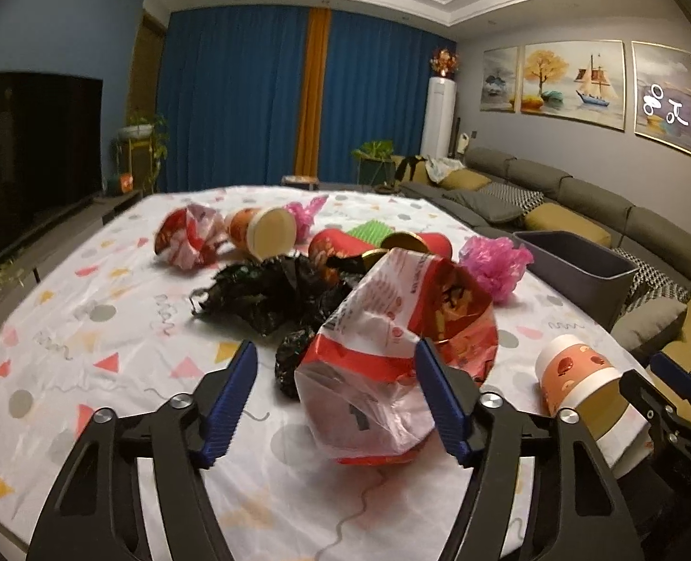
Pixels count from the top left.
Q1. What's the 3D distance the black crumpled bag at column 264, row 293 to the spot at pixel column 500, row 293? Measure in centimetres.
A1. About 27.9 cm, straight-line.

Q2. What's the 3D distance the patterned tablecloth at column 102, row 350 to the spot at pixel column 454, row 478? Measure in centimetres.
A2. About 28.9 cm, straight-line.

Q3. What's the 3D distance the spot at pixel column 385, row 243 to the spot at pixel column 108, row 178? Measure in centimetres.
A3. About 221.1 cm, straight-line.

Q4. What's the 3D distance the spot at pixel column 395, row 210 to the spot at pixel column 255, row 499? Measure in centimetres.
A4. About 63.8 cm, straight-line.

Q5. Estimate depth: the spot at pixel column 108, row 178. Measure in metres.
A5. Close to 1.487 m.

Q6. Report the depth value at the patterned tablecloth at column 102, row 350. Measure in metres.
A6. About 0.181 m.

